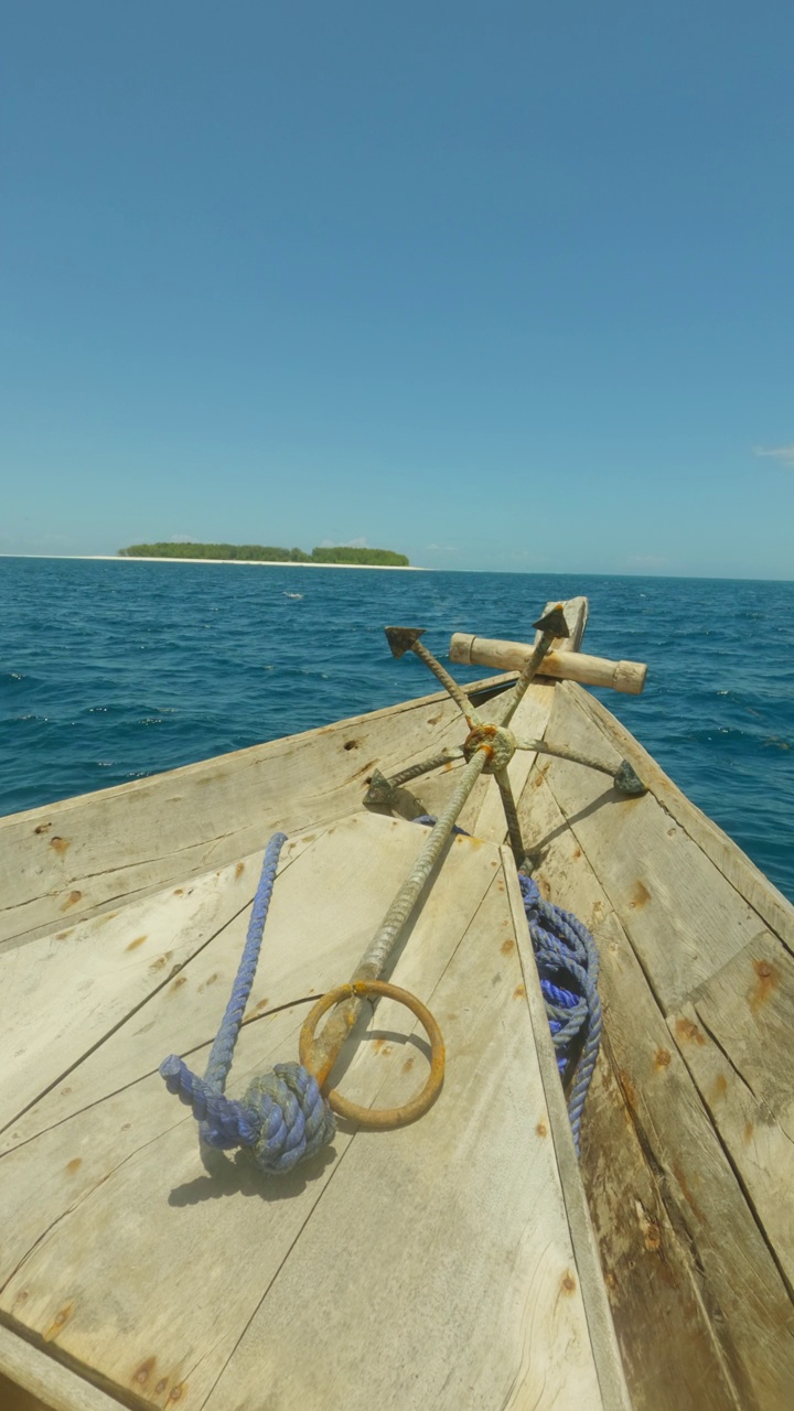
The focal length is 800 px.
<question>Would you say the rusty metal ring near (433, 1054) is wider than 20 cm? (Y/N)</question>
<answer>N</answer>
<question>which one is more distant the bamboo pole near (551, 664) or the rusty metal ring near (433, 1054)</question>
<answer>bamboo pole</answer>
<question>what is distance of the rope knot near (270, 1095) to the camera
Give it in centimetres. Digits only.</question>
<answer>59.4</answer>
